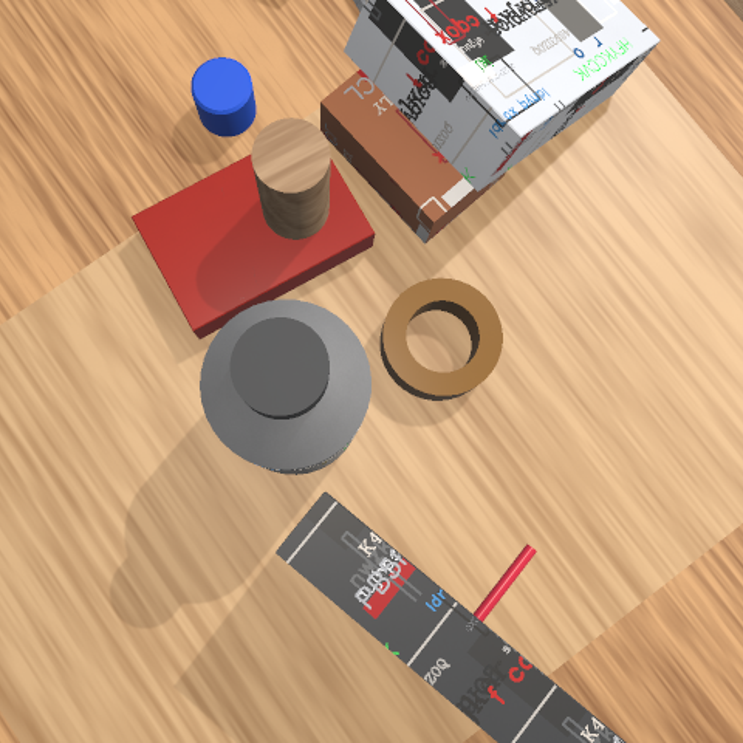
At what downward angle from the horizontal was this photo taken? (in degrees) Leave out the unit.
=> 81
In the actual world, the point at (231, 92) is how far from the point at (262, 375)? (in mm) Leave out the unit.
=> 174
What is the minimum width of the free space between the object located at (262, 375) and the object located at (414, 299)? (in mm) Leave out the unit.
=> 16
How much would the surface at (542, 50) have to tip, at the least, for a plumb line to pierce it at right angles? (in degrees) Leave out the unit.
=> 24
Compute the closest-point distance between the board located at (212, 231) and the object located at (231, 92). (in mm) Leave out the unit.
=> 19
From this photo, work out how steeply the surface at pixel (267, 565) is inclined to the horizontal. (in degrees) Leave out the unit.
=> 0
